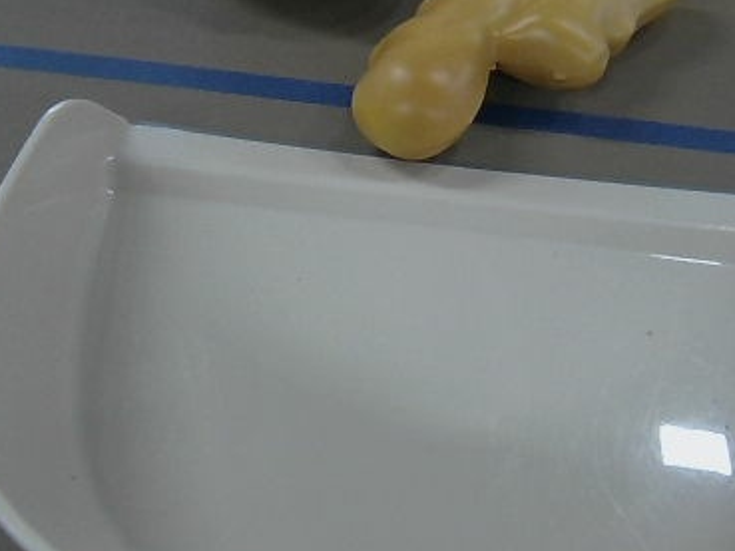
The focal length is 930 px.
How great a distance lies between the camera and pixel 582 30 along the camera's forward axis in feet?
0.928

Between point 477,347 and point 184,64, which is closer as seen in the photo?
point 477,347

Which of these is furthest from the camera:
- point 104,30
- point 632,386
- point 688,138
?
point 104,30

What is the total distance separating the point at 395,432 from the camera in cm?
23.7

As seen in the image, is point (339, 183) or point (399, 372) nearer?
point (399, 372)

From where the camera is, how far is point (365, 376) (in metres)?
0.245

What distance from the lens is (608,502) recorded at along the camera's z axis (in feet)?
0.740

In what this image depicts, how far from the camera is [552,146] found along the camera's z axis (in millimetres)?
293

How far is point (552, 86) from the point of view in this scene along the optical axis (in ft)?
0.958

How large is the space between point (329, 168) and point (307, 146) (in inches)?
0.63

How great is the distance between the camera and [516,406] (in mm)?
240

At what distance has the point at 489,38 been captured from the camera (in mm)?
283

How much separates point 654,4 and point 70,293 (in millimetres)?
204

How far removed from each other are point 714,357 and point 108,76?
0.684ft

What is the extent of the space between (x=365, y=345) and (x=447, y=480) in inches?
1.72

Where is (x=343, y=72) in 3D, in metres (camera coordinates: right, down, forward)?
(-0.008, -0.068, 0.311)

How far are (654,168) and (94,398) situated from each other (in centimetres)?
17.9

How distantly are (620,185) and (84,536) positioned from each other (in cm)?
17.8

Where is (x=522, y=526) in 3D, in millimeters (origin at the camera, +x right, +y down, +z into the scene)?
(38, 61, 222)

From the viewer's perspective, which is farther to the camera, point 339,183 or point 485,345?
point 339,183

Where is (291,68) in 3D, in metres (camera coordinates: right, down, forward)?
(-0.025, -0.069, 0.312)

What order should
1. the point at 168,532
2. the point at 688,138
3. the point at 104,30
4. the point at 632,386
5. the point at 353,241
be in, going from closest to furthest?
the point at 168,532, the point at 632,386, the point at 353,241, the point at 688,138, the point at 104,30

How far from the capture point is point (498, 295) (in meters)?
0.259
